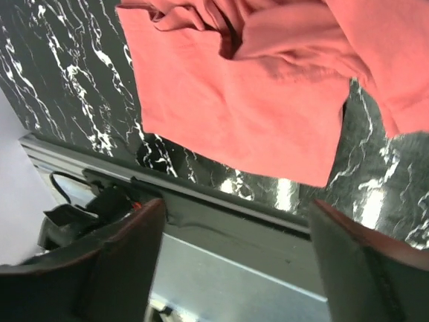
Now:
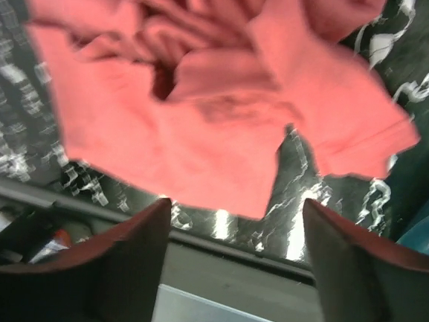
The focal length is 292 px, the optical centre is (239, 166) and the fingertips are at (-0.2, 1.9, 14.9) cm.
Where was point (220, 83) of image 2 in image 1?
[284, 37]
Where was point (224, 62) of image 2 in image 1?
[288, 16]
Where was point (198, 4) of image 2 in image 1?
out of view
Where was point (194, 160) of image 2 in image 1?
[258, 121]
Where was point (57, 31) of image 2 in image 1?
[137, 12]
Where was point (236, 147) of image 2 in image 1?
[299, 106]
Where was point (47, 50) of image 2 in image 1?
[129, 32]
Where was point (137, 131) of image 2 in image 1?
[205, 100]
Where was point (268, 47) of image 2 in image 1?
out of view
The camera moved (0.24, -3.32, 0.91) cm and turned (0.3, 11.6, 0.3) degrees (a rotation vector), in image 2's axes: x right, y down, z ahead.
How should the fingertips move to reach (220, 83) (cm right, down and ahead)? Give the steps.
In image 1: (284, 37)
Lens distortion: small
Corrected for the turn = (284, 37) rotated by (-0.3, -11.6, -0.3) degrees = (224, 40)
Shift in y = 40 - 83 = -43 px
Pixels from centre = 40 - 166 = -126 px
Depth = (focal length · move down - pixels from centre · move ahead) / shift = (292 · (-3.32) - (-126) · 0.91) / (-43) = (-969.44 - (-114.66)) / (-43) = -854.78 / (-43) = 19.9 cm
Right of the camera = (x - centre x) · depth / focal length = (220 - 239) · 19.9 / 292 = -1.3 cm
Down from the camera = (y - centre y) · depth / focal length = (83 - 166) · 19.9 / 292 = -5.7 cm
Offset = (right, down, depth) - fingertips = (-1.3, -5.7, 19.9) - (-0.2, 1.9, 14.9) = (-1.1, -7.6, 5.0) cm
Between the fingers? no
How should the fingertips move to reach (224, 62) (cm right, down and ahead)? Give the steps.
In image 1: (288, 16)
Lens distortion: small
Corrected for the turn = (288, 16) rotated by (-0.3, -11.6, -0.3) degrees = (228, 20)
Shift in y = 20 - 62 = -42 px
Pixels from centre = 20 - 166 = -146 px
Depth = (focal length · move down - pixels from centre · move ahead) / shift = (292 · (-3.32) - (-146) · 0.91) / (-42) = (-969.44 - (-132.86)) / (-42) = -836.58 / (-42) = 19.9 cm
Right of the camera = (x - centre x) · depth / focal length = (224 - 239) · 19.9 / 292 = -1.0 cm
Down from the camera = (y - centre y) · depth / focal length = (62 - 166) · 19.9 / 292 = -7.1 cm
Offset = (right, down, depth) - fingertips = (-1.0, -7.1, 19.9) - (-0.2, 1.9, 14.9) = (-0.8, -9.0, 5.0) cm
Between the fingers? no
